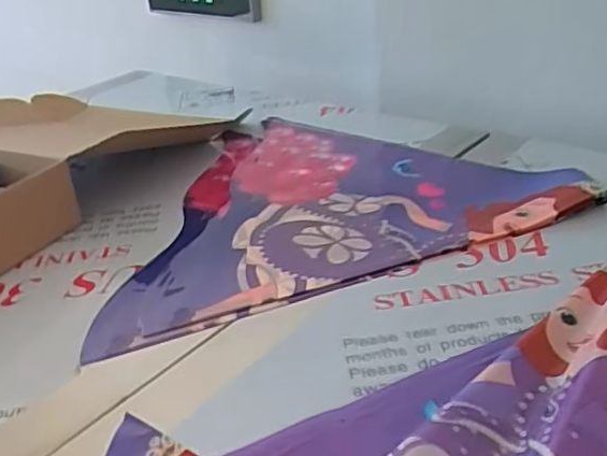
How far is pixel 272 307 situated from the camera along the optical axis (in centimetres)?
60.6

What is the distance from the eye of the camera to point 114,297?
0.65 metres

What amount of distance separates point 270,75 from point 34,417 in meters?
1.05

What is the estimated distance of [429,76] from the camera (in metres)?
1.43

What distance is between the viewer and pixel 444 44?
136.7 centimetres

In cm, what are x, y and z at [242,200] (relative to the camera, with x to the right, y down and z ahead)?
(-7.3, -3.3, 80.3)

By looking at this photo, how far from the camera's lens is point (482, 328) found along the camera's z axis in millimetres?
547

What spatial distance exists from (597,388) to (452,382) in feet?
0.33

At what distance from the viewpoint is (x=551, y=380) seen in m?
0.46

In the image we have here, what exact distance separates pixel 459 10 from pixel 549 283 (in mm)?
835

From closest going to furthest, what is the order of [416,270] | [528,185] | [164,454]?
[164,454] → [416,270] → [528,185]

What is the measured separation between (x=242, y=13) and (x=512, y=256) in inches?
38.52

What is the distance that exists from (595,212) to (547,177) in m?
0.08

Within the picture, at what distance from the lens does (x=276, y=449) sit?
0.45 metres

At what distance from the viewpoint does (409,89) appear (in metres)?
1.49

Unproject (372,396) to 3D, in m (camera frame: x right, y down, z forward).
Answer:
(0.050, 0.123, 0.486)

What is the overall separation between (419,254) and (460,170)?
201mm

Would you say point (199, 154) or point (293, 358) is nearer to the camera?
point (293, 358)

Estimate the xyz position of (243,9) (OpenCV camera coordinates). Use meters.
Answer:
(-0.126, -0.459, 1.406)

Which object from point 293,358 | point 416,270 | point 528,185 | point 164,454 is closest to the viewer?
point 164,454

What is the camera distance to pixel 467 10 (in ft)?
4.12

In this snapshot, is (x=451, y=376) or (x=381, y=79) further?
(x=381, y=79)
